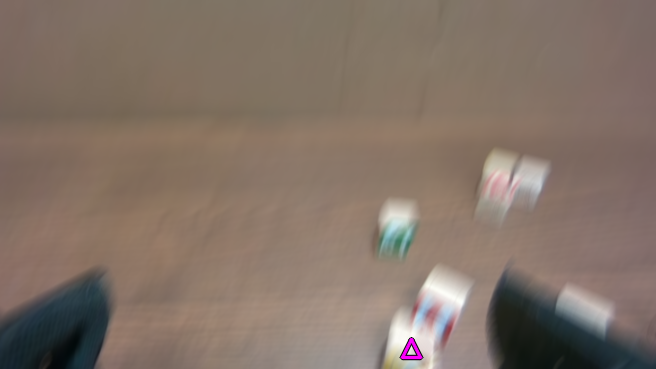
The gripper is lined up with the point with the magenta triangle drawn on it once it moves 7 cm right and 14 cm down.
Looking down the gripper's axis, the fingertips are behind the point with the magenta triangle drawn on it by 9 cm.
